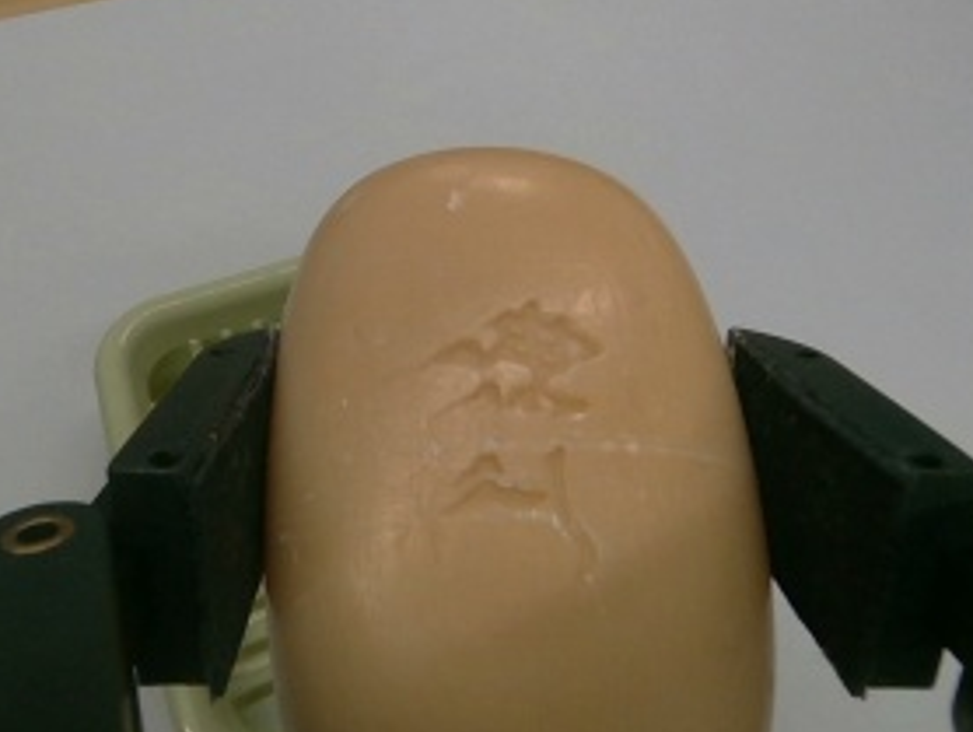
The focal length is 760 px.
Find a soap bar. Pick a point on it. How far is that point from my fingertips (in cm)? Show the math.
Where the fingertips would meet: pixel (488, 390), depth: about 11.4 cm
Soap bar: pixel (519, 562), depth: about 7.2 cm
Ahead = object depth - fingertip depth = 7.2 - 11.4 = -4.2 cm
Right of the fingertips: about 0.0 cm
Down from the fingertips: about 1.4 cm
Straight-line distance = sqrt(ahead^2 + right^2 + down^2) = sqrt((-4.2)^2 + 0.0^2 + 1.4^2) = 4.4 cm
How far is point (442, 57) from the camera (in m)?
0.32
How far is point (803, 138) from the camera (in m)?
0.30
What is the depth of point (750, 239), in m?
0.26
